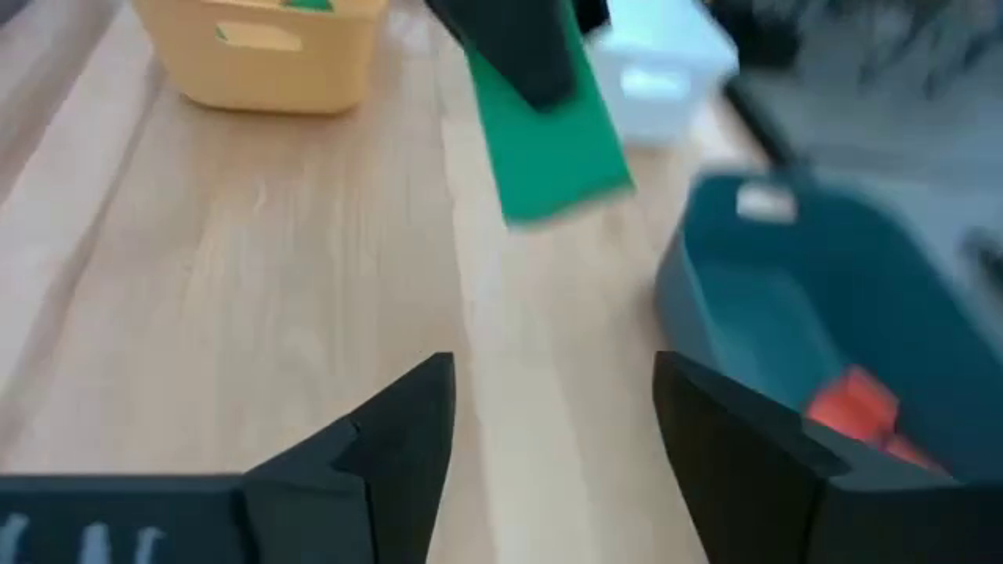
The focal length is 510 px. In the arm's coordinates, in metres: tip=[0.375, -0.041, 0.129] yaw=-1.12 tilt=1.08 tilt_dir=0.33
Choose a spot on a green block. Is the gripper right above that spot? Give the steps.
Green block: at (558, 165)
Where the gripper would land: (456, 537)
Error right in the picture ≈ -0.003 m
Error up in the picture ≈ 0.040 m
Picture right, in the arm's axes = (cos(yaw), sin(yaw)) = (cos(-1.12), sin(-1.12)) = (0.436, -0.900)
Picture up, in the arm's axes = (-sin(yaw), cos(yaw)) = (0.900, 0.436)
Move = error right · picture right + error up · picture up = -0.003 · (0.436, -0.900) + 0.040 · (0.900, 0.436) = (0.035, 0.020) m
Goal = tip + move = (0.375, -0.041) + (0.035, 0.020) = (0.410, -0.021) m
Length of the move = √(0.035² + 0.020²) = 0.040 m
Lined up (within 0.02 m)? 0.040 ≥ 0.02, so no
